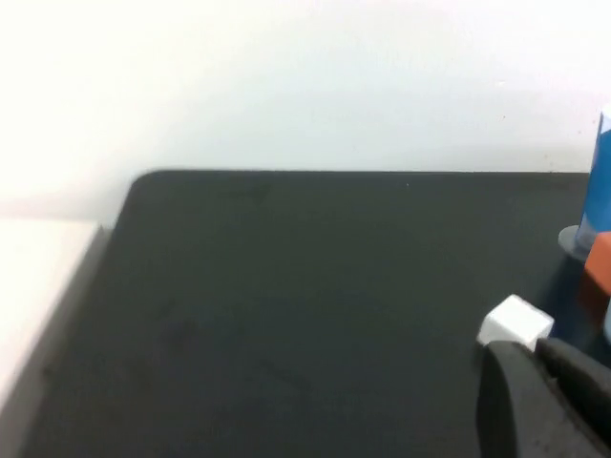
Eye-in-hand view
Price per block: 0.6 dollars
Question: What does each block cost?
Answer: 0.6 dollars

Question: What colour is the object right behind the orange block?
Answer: Blue

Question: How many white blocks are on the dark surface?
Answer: One

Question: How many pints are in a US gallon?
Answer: There are eight pints in a US gallon.

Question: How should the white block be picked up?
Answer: Grip it gently by two opposite sides and lift it straight up.

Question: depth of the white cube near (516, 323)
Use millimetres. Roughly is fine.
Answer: 420mm

